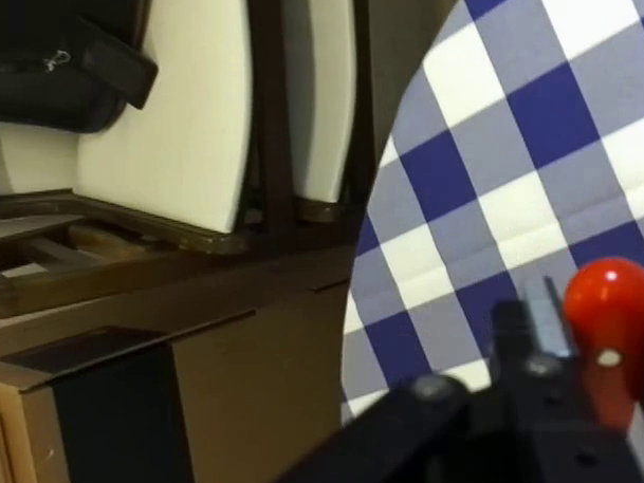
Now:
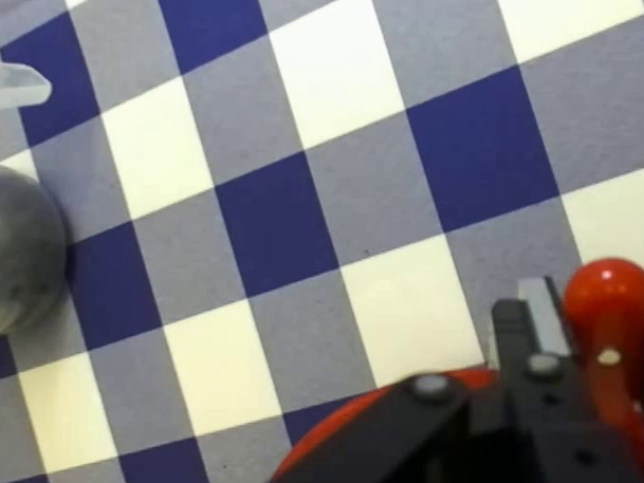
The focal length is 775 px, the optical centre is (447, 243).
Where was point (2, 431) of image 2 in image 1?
out of view
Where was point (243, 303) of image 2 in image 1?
out of view
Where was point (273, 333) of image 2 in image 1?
out of view
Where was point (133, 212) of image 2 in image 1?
out of view
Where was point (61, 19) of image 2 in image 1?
out of view
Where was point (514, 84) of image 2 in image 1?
out of view
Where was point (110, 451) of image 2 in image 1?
out of view
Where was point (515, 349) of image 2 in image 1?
on the gripper
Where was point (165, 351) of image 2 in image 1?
out of view
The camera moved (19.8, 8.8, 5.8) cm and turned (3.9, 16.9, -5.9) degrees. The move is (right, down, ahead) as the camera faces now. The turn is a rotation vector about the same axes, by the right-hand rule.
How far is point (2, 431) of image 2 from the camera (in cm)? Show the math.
Match in image 1: out of view, so can't triangulate
Depth by eye ≈ 33.6 cm
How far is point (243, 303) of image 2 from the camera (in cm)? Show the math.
Match in image 1: out of view, so can't triangulate
Depth by eye ≈ 28.4 cm
